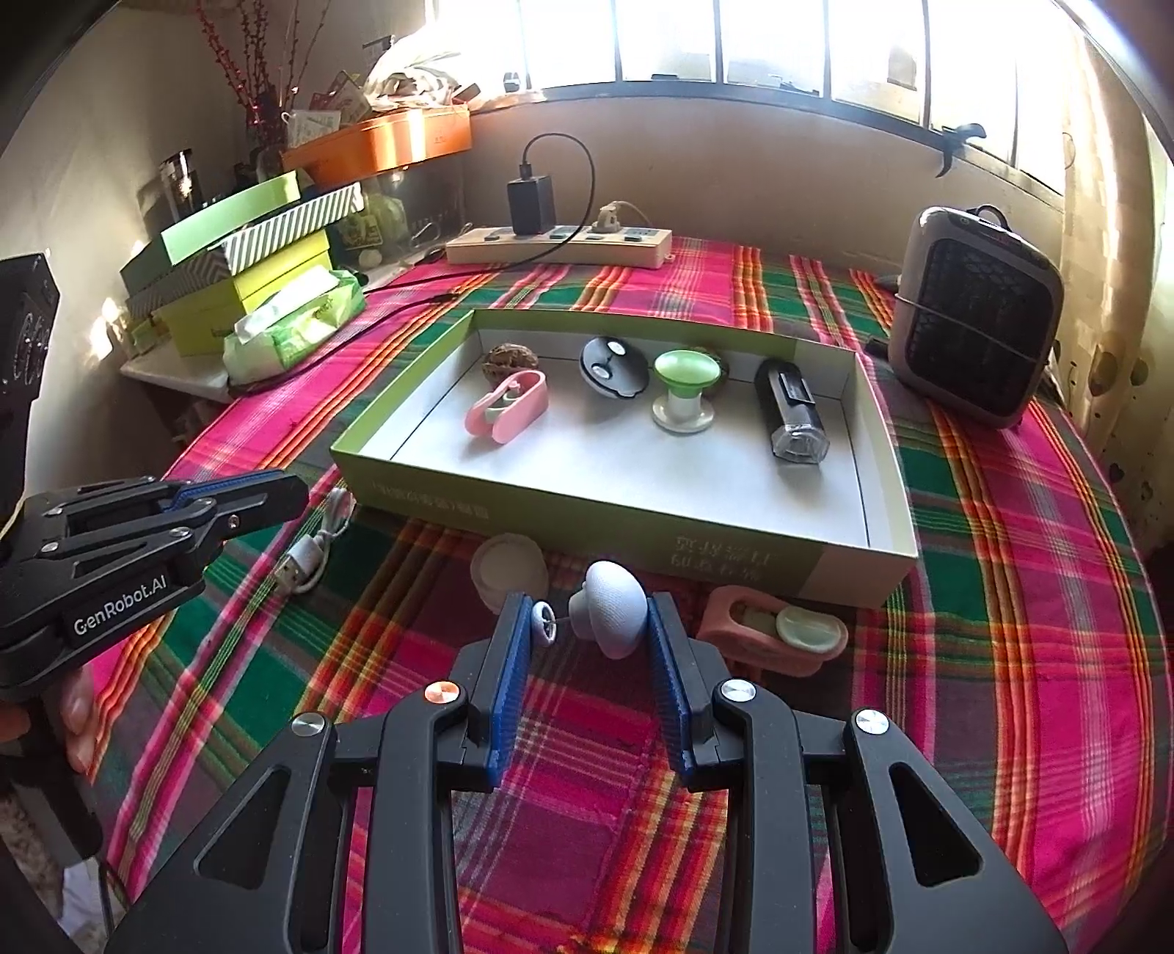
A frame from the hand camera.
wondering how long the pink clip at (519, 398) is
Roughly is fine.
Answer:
5 centimeters
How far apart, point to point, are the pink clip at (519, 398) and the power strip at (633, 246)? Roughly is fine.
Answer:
27 centimeters
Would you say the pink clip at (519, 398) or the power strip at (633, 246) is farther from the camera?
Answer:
the power strip
